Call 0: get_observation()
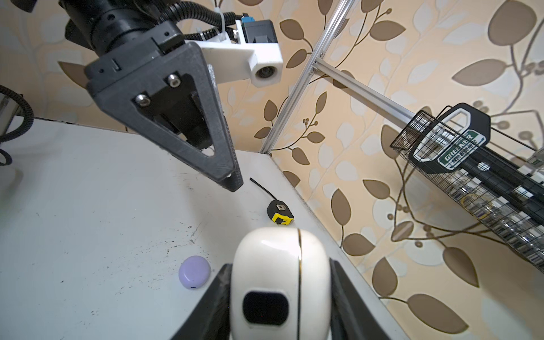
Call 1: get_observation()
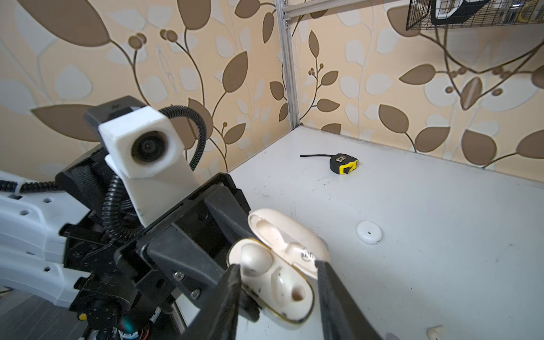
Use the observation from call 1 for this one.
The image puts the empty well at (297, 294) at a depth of 0.099 m.
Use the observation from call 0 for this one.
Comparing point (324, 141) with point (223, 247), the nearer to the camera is point (223, 247).
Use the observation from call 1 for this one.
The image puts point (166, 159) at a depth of 0.137 m.
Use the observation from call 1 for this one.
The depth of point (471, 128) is 0.508 m.
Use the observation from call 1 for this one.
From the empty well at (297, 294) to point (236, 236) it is 0.062 m.
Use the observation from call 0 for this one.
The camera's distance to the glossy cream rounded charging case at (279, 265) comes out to 0.082 m.
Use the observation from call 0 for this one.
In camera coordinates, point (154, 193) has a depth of 0.422 m.
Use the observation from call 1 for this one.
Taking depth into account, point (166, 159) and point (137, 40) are 0.516 m apart.
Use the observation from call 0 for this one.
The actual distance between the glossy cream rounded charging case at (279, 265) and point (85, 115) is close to 0.691 m.
